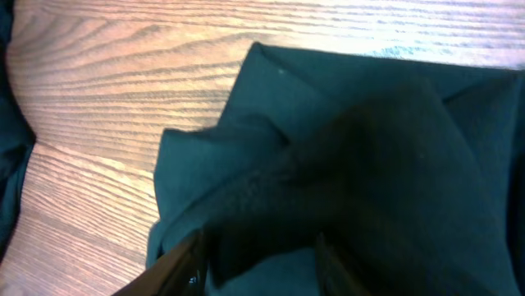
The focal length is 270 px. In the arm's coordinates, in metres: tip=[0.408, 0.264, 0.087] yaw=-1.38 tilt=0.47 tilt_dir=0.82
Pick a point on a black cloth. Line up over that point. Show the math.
Black cloth: at (17, 136)
Spot straight below the gripper: (299, 191)
Gap right in the image ≈ -0.271 m
Gap up in the image ≈ 0.035 m
Image right, in the arm's axes = (cos(yaw), sin(yaw)) = (cos(-1.38), sin(-1.38)) = (0.190, -0.982)
Image up, in the arm's axes = (-sin(yaw), cos(yaw)) = (0.982, 0.190)
Move = gap right × image right + gap up × image up = -0.271 × (0.190, -0.982) + 0.035 × (0.982, 0.190) = (-0.017, 0.273) m
Target = tip + move = (0.408, 0.264) + (-0.017, 0.273) = (0.391, 0.537) m
Distance to move = √((-0.017)² + 0.273²) = 0.274 m
Lined up before moving (within 0.02 m)? 0.274 ≥ 0.02, so no
